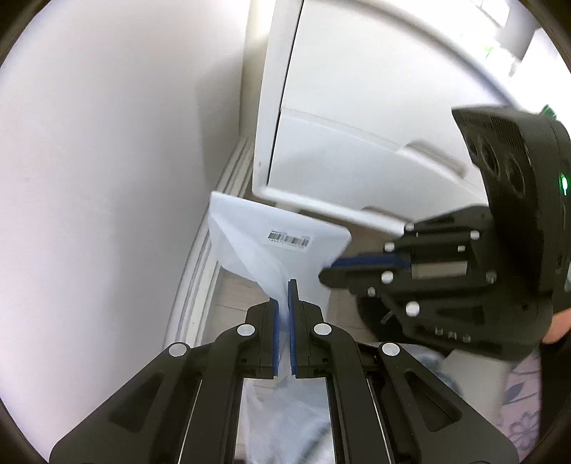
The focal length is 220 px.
camera to point column 415, row 85 distance pls
In inches, please. Return JSON. Answer: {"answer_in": 7}
What is the depth separation between point column 260, row 361 and point column 403, row 65, the farther of the two (inches)? Return JSON. Answer: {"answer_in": 4}
How far is point column 362, row 62 from where the picture was taken (inches)? Return JSON. Answer: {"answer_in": 7}
Which is the far one, point column 388, row 113 or point column 317, row 273? Return JSON. Answer: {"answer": "point column 388, row 113"}
Tell me if point column 265, row 368 is nearer to the camera than 2 inches. Return JSON. Answer: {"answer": false}
How far does point column 403, row 65 sit from point column 415, row 85 (inches)? Return JSON. Answer: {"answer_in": 1}
Estimate the true distance between point column 265, row 368 and point column 317, row 273. In inches, please. Return JSON. Answer: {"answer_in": 4}
